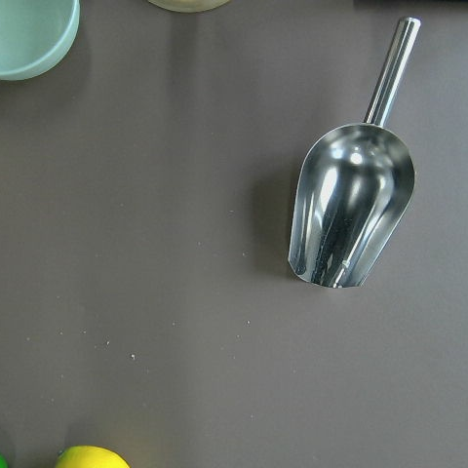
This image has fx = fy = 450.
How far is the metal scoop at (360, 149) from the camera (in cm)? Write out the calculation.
Physical size ≈ 7.9 cm
Edge pixels: (323, 137), (413, 167)
Apparent size = √((413 − 323)² + (167 − 137)²) = 95 px
Distance from the camera = focal length × physical size ÷ apparent size = 450 × 7.9 ÷ 95 = 37.4 cm
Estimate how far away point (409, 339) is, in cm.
41.7
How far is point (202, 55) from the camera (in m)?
0.438
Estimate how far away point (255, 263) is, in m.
0.425
